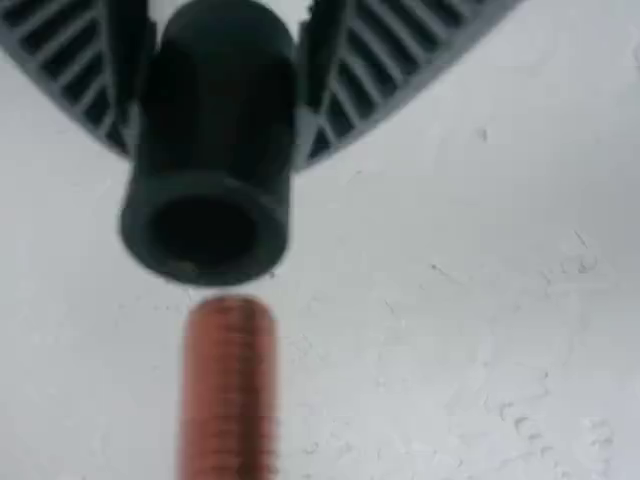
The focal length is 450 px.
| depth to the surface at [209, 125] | 62 mm |
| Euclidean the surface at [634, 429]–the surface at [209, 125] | 244 mm |
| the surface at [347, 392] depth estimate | 202 mm |
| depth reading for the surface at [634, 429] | 209 mm |
